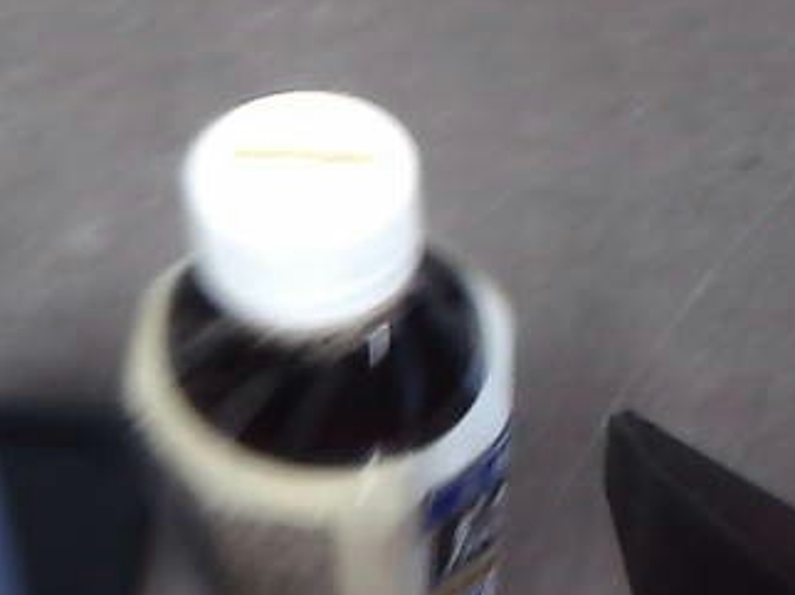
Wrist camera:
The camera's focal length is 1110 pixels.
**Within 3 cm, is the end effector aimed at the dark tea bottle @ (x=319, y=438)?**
Yes

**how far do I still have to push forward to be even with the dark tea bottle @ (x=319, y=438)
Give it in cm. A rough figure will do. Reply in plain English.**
The approach-axis offset between the TCP and the dark tea bottle @ (x=319, y=438) is 3 cm.

